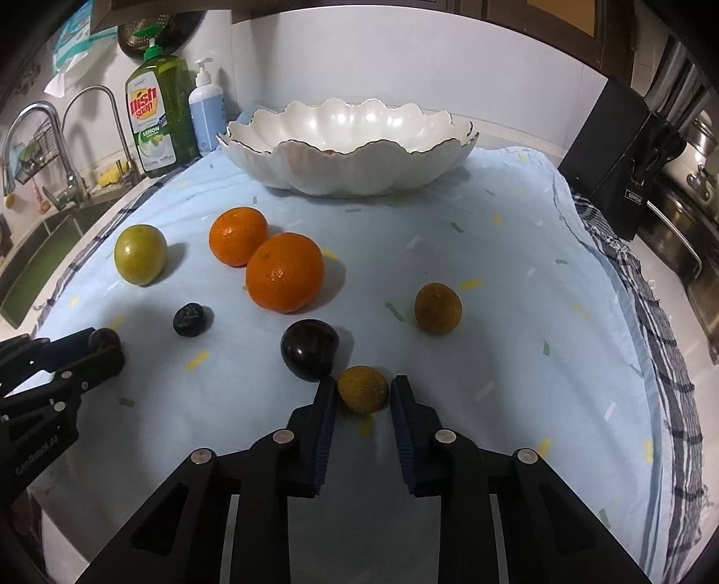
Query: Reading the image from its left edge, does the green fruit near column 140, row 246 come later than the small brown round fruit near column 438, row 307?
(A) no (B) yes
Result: (A) no
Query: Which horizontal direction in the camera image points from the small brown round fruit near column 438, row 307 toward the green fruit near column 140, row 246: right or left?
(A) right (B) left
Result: (B) left
